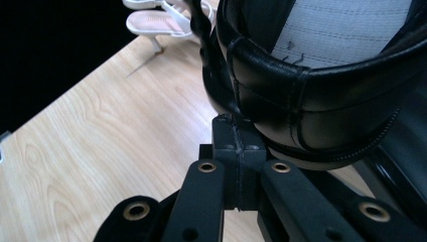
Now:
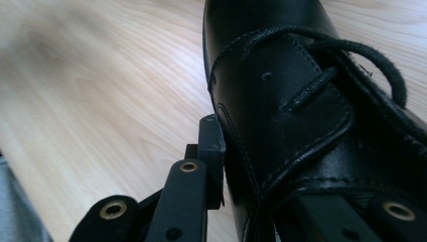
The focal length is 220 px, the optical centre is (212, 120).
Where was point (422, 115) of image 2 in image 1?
out of view
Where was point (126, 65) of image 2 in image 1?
out of view
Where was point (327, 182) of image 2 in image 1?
moved
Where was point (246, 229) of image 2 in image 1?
on the gripper
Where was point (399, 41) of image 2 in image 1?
out of view
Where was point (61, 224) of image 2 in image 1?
out of view
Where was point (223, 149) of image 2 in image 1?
on the gripper
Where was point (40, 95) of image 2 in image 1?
out of view
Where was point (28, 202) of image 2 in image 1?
out of view
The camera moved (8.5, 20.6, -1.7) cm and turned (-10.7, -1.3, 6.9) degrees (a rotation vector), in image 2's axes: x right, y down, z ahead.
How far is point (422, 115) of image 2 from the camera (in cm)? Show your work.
Match in image 1: out of view, so can't triangulate
Depth by eye ≈ 15.6 cm
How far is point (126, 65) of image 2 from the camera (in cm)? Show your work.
Match in image 1: out of view, so can't triangulate
Depth by eye ≈ 24.9 cm
